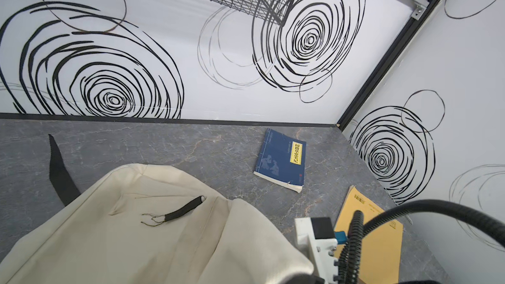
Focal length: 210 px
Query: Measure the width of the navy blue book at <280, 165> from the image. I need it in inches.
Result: around 5.1 inches
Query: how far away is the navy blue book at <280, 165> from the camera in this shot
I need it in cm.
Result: around 57.5 centimetres
